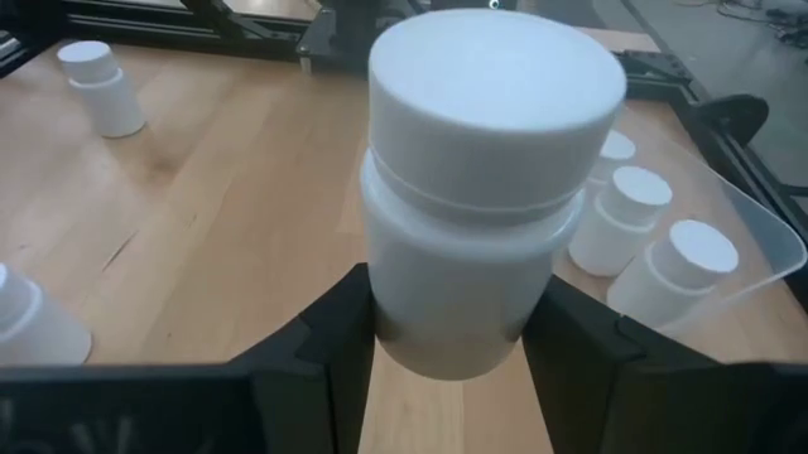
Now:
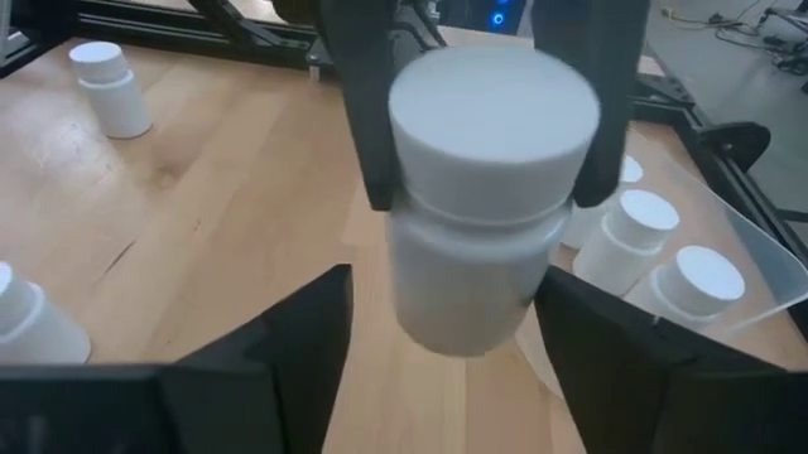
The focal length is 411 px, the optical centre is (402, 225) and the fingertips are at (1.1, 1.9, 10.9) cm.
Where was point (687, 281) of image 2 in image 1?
[681, 256]
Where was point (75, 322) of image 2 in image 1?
[75, 318]
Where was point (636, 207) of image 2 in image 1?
[629, 184]
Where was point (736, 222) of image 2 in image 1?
[732, 196]
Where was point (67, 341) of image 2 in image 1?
[67, 336]
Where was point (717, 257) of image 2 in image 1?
[712, 231]
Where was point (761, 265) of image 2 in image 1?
[758, 238]
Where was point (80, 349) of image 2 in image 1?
[81, 345]
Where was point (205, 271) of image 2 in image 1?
[202, 265]
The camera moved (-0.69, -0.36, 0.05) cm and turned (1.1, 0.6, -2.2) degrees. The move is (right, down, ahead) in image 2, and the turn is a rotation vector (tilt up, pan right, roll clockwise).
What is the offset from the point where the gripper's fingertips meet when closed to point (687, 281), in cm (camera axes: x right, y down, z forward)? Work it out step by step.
In image 1: (681, 256)
Lens distortion: small
Corrected for the turn = (681, 256) rotated by (-1.1, -0.6, 2.2) degrees = (674, 274)
Disparity in x = 674 - 687 = -13 px
Pixels from centre = 674 - 402 = 272 px
Depth = (focal length × move right - pixels from centre × move ahead) / disparity = (411 × (-0.69) - 272 × 0.05) / (-13) = (-283.59 - 13.6) / (-13) = -297.19 / (-13) = 22.9 cm
Right of the camera = (x - centre x) × depth / focal length = (687 - 402) × 22.9 / 411 = 15.9 cm
Down from the camera = (y - centre y) × depth / focal length = (281 - 225) × 22.9 / 411 = 3.1 cm
From the fingertips = (right, down, depth) - fingertips = (15.9, 3.1, 22.9) - (1.1, 1.9, 10.9) = (14.8, 1.2, 12.0) cm
Would the fingertips close on that exact spot? no
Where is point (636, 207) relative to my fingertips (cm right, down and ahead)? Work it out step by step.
In image 1: (629, 184)
Lens distortion: small
Corrected for the turn = (629, 184) rotated by (-1.1, -0.6, 2.2) degrees = (624, 201)
Disparity in x = 624 - 636 = -12 px
Pixels from centre = 624 - 402 = 222 px
Depth = (focal length × move right - pixels from centre × move ahead) / disparity = (411 × (-0.69) - 222 × 0.05) / (-12) = (-283.59 - 11.1) / (-12) = -294.69 / (-12) = 24.6 cm
Right of the camera = (x - centre x) × depth / focal length = (636 - 402) × 24.6 / 411 = 14.0 cm
Down from the camera = (y - centre y) × depth / focal length = (207 - 225) × 24.6 / 411 = -1.1 cm
From the fingertips = (right, down, depth) - fingertips = (14.0, -1.1, 24.6) - (1.1, 1.9, 10.9) = (12.9, -3.0, 13.7) cm
Would the fingertips close on that exact spot? no
